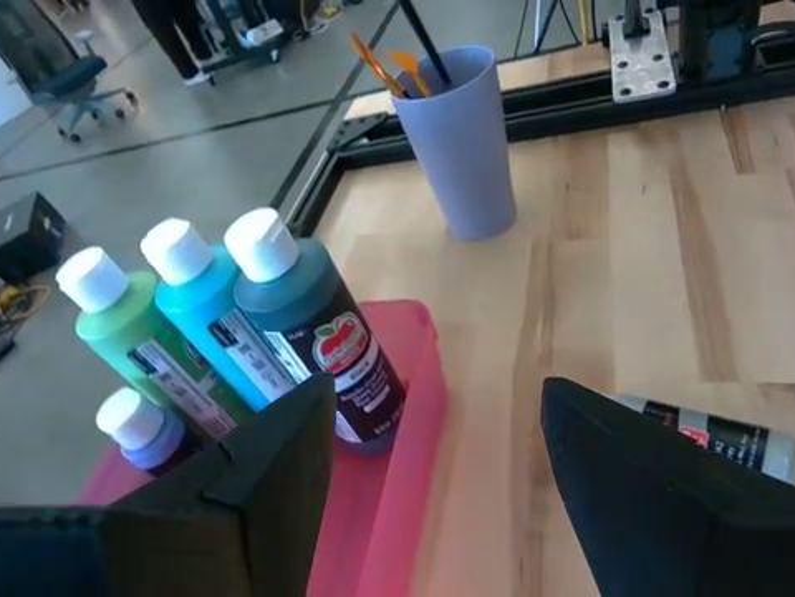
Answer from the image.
Up or down from the gripper's aim in the wrist cam: how far to the cup?
A. 1.3 in down
B. 1.3 in up
B
Where is the cup left-right relative to the gripper fingers, and how far?
A. 1.5 in left
B. 1.5 in right
B
In the direction the gripper is pointing, how far off is the cup?
A. 19.6 in
B. 56.8 in
C. 11.5 in
D. 33.4 in
C
